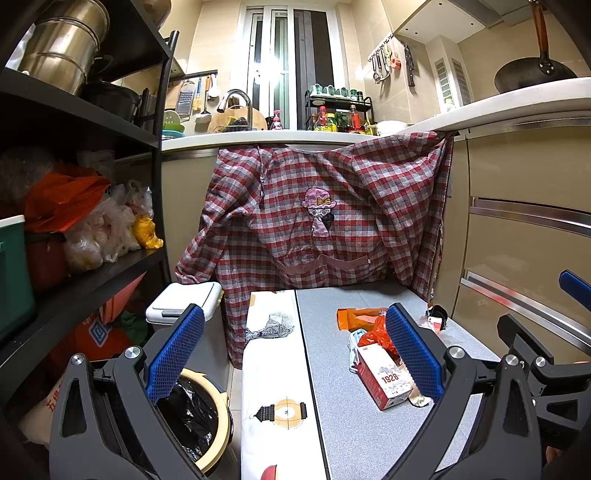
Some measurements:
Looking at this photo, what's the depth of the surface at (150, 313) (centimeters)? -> 48.3
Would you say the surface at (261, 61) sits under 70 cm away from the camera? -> no
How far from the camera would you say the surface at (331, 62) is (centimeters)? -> 126.5
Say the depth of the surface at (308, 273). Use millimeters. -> 729
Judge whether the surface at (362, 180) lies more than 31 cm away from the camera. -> yes
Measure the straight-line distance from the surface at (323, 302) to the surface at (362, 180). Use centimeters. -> 36.4
